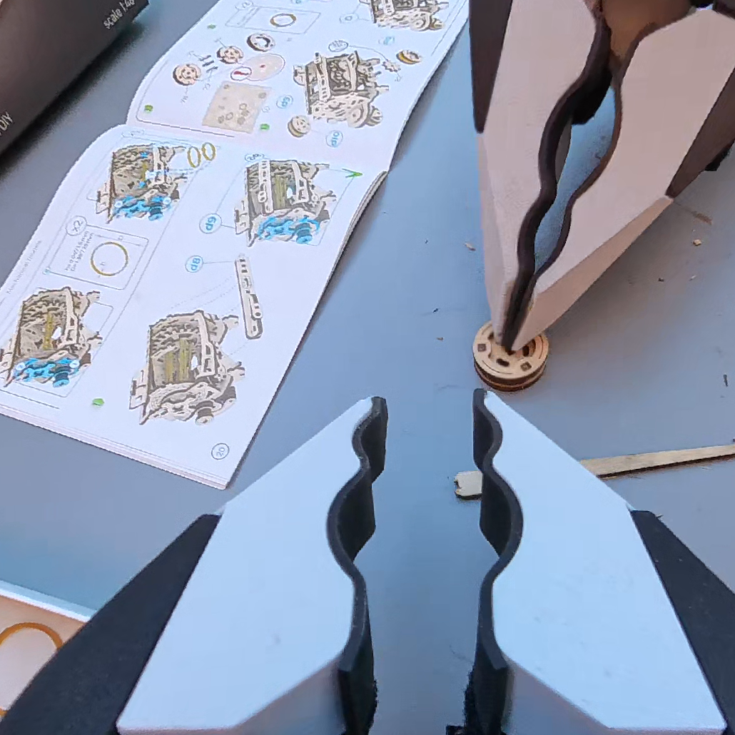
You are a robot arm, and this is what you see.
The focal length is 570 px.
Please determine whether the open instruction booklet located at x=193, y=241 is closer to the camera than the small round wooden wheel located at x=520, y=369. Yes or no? no
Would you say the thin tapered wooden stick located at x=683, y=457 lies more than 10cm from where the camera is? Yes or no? yes
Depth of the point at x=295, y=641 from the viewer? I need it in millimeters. The camera is 71mm from the point at x=295, y=641.
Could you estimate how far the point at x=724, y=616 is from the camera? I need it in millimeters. 67mm or so.
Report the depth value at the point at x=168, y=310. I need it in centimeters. Estimated at 24.9cm.
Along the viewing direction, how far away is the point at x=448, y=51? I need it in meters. The depth is 0.298m.
